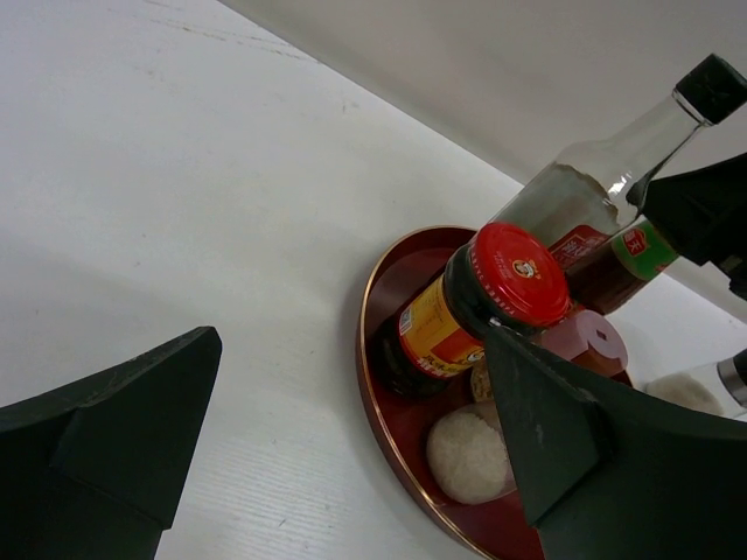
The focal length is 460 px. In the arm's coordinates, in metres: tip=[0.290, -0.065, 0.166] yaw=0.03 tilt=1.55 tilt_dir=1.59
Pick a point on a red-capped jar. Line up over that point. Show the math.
Red-capped jar: at (502, 280)
Going straight down, the gripper lands at: (223, 465)
Error right in the image ~ 0.097 m
Error up in the image ~ 0.072 m
Image right, in the arm's axes = (cos(yaw), sin(yaw)) = (cos(0.03), sin(0.03)) = (1.000, 0.030)
Image up, in the arm's axes = (-sin(yaw), cos(yaw)) = (-0.030, 1.000)
Move = error right * image right + error up * image up = 0.097 * (1.000, 0.030) + 0.072 * (-0.030, 1.000) = (0.095, 0.075) m
Target = tip + move = (0.290, -0.065) + (0.095, 0.075) = (0.385, 0.010) m
Distance to move = sqrt(0.095**2 + 0.075**2) = 0.121 m
Lined up before the move (within 0.02 m)? 0.121 >= 0.02, so no
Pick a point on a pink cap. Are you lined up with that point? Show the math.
Pink cap: at (587, 341)
Going straight down, the gripper lands at: (223, 465)
Error right in the image ~ 0.192 m
Error up in the image ~ 0.076 m
Image right, in the arm's axes = (cos(yaw), sin(yaw)) = (cos(0.03), sin(0.03)) = (1.000, 0.030)
Image up, in the arm's axes = (-sin(yaw), cos(yaw)) = (-0.030, 1.000)
Move = error right * image right + error up * image up = 0.192 * (1.000, 0.030) + 0.076 * (-0.030, 1.000) = (0.190, 0.082) m
Target = tip + move = (0.290, -0.065) + (0.190, 0.082) = (0.480, 0.017) m
Distance to move = sqrt(0.190**2 + 0.082**2) = 0.207 m
Lined up (within 0.02 m)? 0.207 >= 0.02, so no
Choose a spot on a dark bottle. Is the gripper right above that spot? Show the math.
Dark bottle: at (619, 268)
Going straight down, the gripper lands at: (223, 465)
Error right in the image ~ 0.239 m
Error up in the image ~ 0.146 m
Image right, in the arm's axes = (cos(yaw), sin(yaw)) = (cos(0.03), sin(0.03)) = (1.000, 0.030)
Image up, in the arm's axes = (-sin(yaw), cos(yaw)) = (-0.030, 1.000)
Move = error right * image right + error up * image up = 0.239 * (1.000, 0.030) + 0.146 * (-0.030, 1.000) = (0.235, 0.153) m
Target = tip + move = (0.290, -0.065) + (0.235, 0.153) = (0.525, 0.088) m
Distance to move = sqrt(0.235**2 + 0.153**2) = 0.280 m
Lined up (within 0.02 m)? 0.280 >= 0.02, so no
